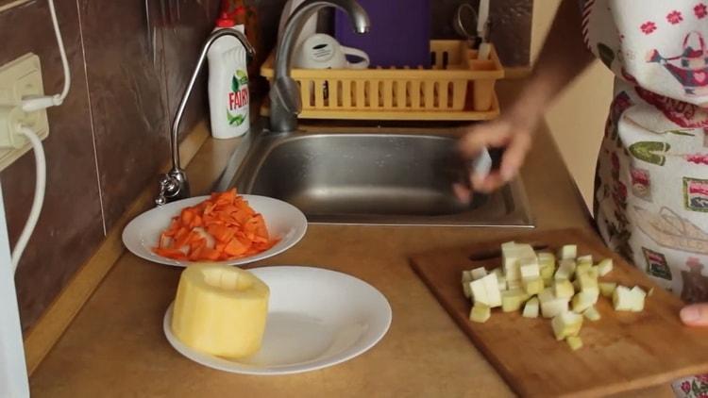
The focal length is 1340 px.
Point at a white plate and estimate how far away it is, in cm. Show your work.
Pixel: (306, 323)
Edges: (183, 355), (387, 302)
Size in the image = √((387 − 183)² + (355 − 302)²) = 211 px
Physical size ≈ 24.7 cm
Depth = focal length × physical size / size in the image = 1340 × 24.7 / 211 = 156.9 cm
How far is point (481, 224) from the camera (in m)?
1.815
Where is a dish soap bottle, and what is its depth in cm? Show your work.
Pixel: (227, 83)
Edges: (225, 13), (229, 138)
Size in the image = √((229 − 225)² + (138 − 13)²) = 125 px
Physical size ≈ 19.8 cm
Depth = focal length × physical size / size in the image = 1340 × 19.8 / 125 = 212.3 cm
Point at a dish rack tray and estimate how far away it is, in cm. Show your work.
Pixel: (404, 89)
Edges: (262, 75), (502, 77)
Size in the image = √((502 − 262)² + (77 − 75)²) = 240 px
Physical size ≈ 39.8 cm
Depth = focal length × physical size / size in the image = 1340 × 39.8 / 240 = 222.2 cm
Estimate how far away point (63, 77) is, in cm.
156.5
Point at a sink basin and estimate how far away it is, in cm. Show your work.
Pixel: (369, 180)
Edges: (230, 163), (525, 200)
Size in the image = √((525 − 230)² + (200 − 163)²) = 297 px
Physical size ≈ 49.1 cm
Depth = focal length × physical size / size in the image = 1340 × 49.1 / 297 = 221.5 cm
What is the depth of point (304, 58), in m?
2.236
